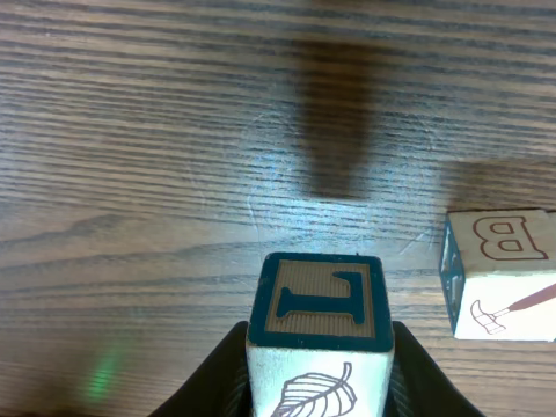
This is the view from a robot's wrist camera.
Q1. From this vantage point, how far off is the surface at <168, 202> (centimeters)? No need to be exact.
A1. About 14 cm.

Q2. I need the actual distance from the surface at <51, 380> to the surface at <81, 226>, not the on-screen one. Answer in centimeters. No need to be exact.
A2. approx 15 cm

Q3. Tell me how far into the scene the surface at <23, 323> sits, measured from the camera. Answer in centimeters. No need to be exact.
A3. It's 21 cm away.

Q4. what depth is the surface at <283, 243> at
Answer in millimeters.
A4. I'd say 142 mm.

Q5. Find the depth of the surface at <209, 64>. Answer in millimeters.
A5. Depth: 105 mm.

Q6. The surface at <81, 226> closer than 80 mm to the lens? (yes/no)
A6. no

